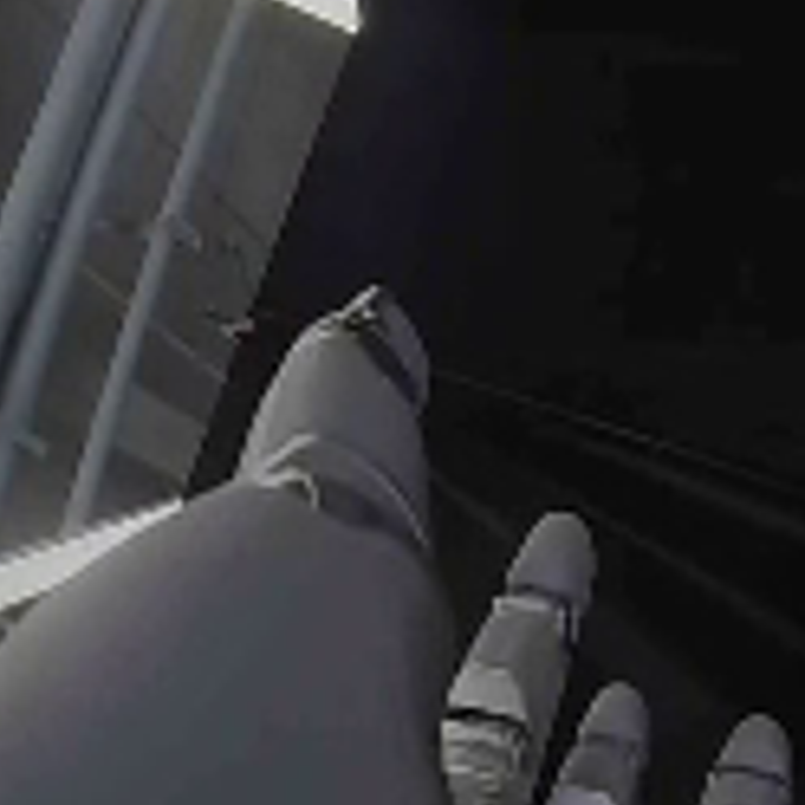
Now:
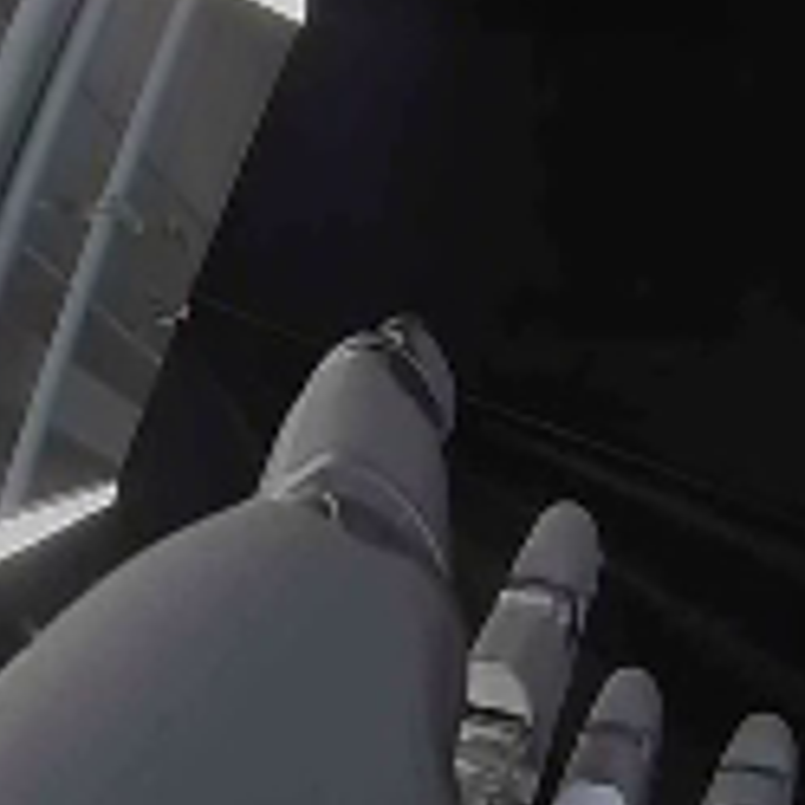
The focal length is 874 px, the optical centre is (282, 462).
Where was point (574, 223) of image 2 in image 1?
[640, 224]
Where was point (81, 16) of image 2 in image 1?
[133, 36]
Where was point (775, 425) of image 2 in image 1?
out of view
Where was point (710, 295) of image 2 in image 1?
[781, 291]
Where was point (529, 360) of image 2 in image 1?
[598, 365]
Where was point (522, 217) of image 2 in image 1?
[587, 219]
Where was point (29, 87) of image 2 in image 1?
[85, 109]
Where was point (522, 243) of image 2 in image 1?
[588, 246]
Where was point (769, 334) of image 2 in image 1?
out of view
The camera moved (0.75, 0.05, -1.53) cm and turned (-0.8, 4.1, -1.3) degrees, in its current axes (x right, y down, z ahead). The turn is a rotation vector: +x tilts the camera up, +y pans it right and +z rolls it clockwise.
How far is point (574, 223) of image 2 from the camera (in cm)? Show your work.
In image 1: (640, 224)
Lens distortion: too large to triangulate
Estimated depth ≈ 136.4 cm
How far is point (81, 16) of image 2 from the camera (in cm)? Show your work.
In image 1: (133, 36)
Lens distortion: too large to triangulate
Estimated depth ≈ 217.8 cm
